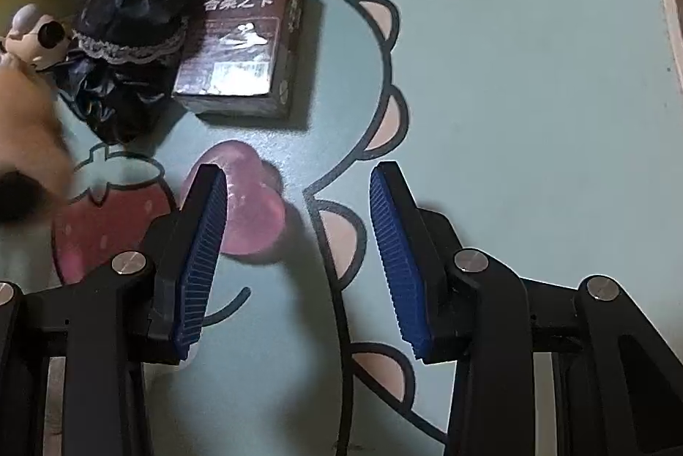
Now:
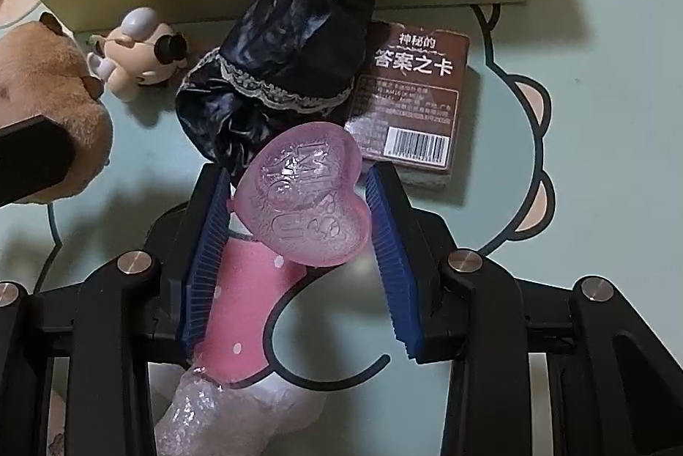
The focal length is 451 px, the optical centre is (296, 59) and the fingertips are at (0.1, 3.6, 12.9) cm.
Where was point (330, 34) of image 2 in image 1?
out of view
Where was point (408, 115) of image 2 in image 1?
[233, 49]
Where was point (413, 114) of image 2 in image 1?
[237, 47]
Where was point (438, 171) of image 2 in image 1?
[260, 96]
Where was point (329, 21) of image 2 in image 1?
out of view
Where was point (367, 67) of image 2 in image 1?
[194, 12]
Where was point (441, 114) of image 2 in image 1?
[261, 42]
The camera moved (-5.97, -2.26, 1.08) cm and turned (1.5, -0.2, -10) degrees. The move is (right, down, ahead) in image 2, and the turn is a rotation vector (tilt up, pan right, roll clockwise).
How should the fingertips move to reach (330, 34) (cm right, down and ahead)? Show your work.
Same point in image 1: out of view, so can't triangulate
Estimated depth ≈ 14.4 cm
Right of the camera = (x - centre x) × depth / focal length = (330 - 296) × 14.4 / 451 = 1.1 cm
Down from the camera = (y - centre y) × depth / focal length = (34 - 59) × 14.4 / 451 = -0.8 cm
From the fingertips = (right, down, depth) - fingertips = (1.1, -0.8, 14.4) - (0.1, 3.6, 12.9) = (1.0, -4.4, 1.5) cm
Is that point where the fingertips would close? no
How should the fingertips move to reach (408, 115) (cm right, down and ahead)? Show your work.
Same point in image 1: (233, 49)
Lens distortion: small
Corrected for the turn = (233, 49) rotated by (-1.5, 0.2, 10) degrees = (236, 50)
Disparity in x = 236 - 408 = -172 px
Pixels from centre = 236 - 296 = -60 px
Depth = (focal length × move right - pixels from centre × move ahead) / disparity = (451 × (-5.97) - (-60) × 1.08) / (-172) = (-2692.47 - (-64.8)) / (-172) = -2627.67 / (-172) = 15.3 cm
Right of the camera = (x - centre x) × depth / focal length = (408 - 296) × 15.3 / 451 = 3.8 cm
Down from the camera = (y - centre y) × depth / focal length = (115 - 59) × 15.3 / 451 = 1.9 cm
From the fingertips = (right, down, depth) - fingertips = (3.8, 1.9, 15.3) - (0.1, 3.6, 12.9) = (3.7, -1.7, 2.4) cm
Is that point where the fingertips would close? no
